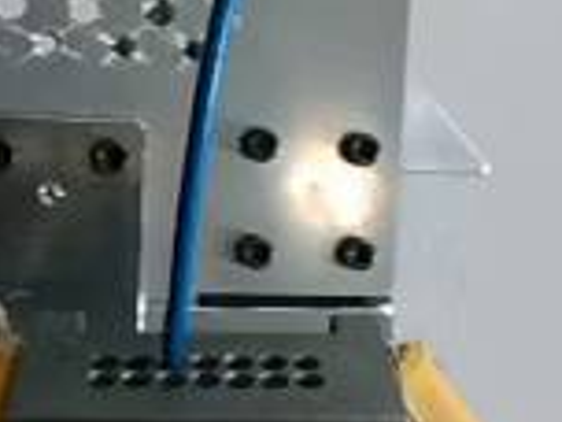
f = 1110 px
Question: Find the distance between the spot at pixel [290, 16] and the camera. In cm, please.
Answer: 31 centimetres

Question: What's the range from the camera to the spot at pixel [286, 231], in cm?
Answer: 32 centimetres

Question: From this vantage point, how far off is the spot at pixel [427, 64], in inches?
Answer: 14 inches

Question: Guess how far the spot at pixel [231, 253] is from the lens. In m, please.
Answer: 0.31 metres

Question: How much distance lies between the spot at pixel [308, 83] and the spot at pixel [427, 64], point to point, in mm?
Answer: 50 millimetres

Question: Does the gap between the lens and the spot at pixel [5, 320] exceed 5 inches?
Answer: yes

